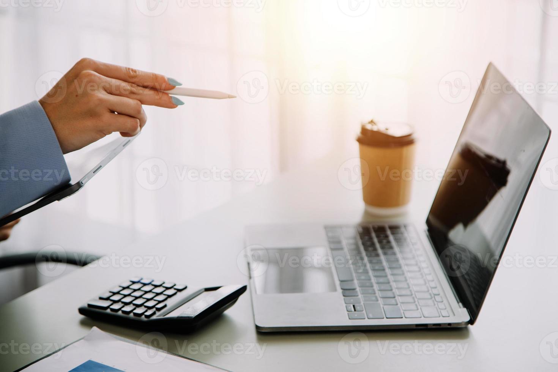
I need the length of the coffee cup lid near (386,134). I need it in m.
0.070 metres.
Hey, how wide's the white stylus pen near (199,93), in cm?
0.9 centimetres.
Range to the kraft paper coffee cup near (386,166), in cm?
103.3 centimetres.
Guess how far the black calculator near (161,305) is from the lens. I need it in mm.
782 millimetres.
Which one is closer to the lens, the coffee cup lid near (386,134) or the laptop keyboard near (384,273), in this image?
The laptop keyboard.
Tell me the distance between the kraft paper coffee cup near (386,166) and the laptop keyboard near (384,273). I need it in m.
0.213 metres.
